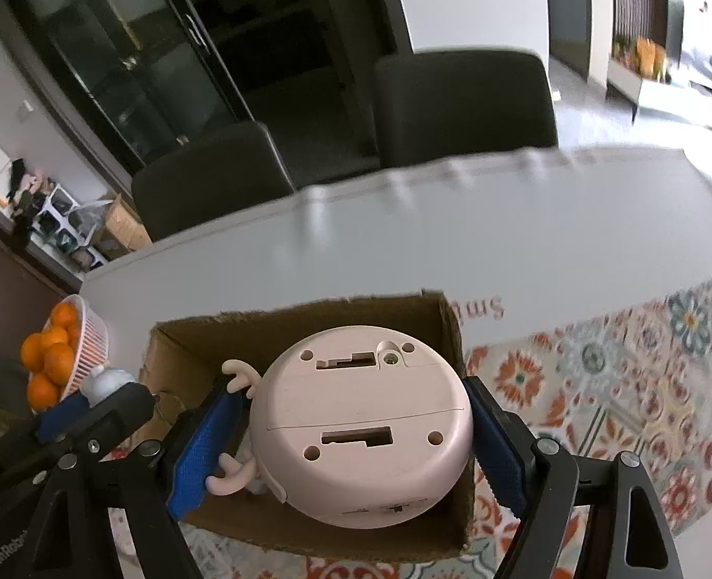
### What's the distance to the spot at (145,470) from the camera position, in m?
About 0.058 metres.

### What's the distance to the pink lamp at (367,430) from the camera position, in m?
About 0.082 metres.

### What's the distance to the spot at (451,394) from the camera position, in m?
About 0.090 metres.

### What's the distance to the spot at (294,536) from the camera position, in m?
About 0.144 metres.

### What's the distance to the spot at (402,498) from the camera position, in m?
About 0.071 metres.

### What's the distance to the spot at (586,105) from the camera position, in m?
About 1.585 metres.

